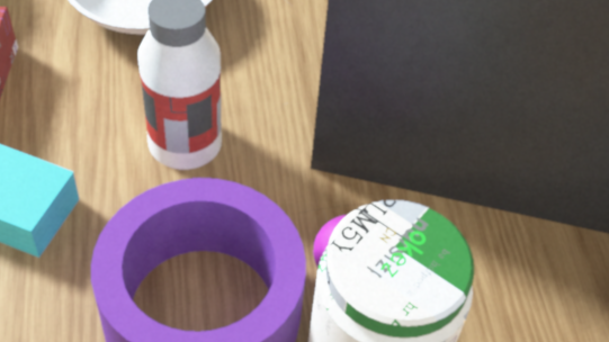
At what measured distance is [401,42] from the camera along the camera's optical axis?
1.510ft

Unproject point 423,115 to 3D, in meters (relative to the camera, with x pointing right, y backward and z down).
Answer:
(0.064, -0.497, -0.030)

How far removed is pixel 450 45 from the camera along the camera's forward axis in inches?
17.90

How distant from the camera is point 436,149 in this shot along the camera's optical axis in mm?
516

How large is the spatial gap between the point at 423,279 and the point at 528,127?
13.4 cm

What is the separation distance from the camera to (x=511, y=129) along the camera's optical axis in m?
0.49

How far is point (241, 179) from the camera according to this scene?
54.8 centimetres

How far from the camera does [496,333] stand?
1.623 ft

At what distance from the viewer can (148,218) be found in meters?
0.47

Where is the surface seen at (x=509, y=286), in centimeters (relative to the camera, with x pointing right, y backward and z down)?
(11.4, -51.3, 6.4)

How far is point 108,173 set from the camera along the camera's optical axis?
0.54 m

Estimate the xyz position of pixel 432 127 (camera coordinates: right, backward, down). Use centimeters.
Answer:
(7.0, -50.3, -2.4)

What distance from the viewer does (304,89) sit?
595 millimetres
